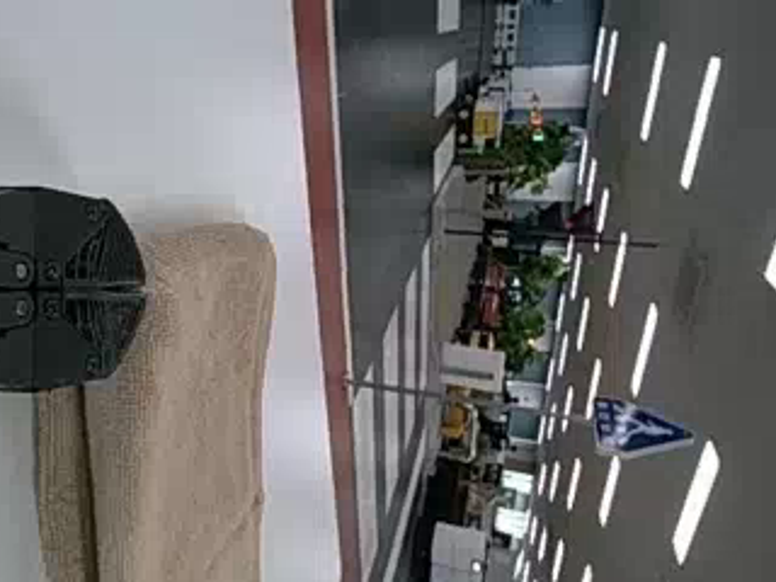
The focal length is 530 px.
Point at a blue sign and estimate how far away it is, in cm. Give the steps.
Pixel: (636, 432)
Edge pixels: (595, 428), (682, 428)
Apparent size = 682 − 595 = 87 px
Real size ≈ 45.9 cm
Depth = focal length × real size ÷ apparent size = 530 × 45.9 ÷ 87 = 279.6 cm
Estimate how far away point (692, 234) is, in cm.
528.9
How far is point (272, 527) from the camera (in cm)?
47.4
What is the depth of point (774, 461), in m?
3.374
